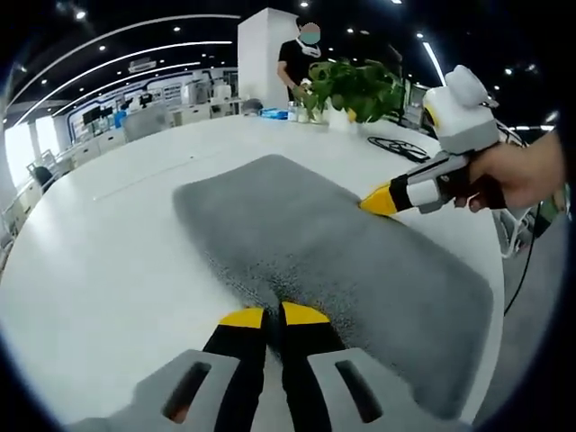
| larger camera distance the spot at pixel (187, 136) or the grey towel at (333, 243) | the spot at pixel (187, 136) |
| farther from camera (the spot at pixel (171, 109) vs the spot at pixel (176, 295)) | the spot at pixel (171, 109) |
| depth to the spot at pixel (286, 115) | 75.5 cm |
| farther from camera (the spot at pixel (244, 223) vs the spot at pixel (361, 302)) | the spot at pixel (244, 223) |
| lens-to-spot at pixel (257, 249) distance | 14.7 cm |
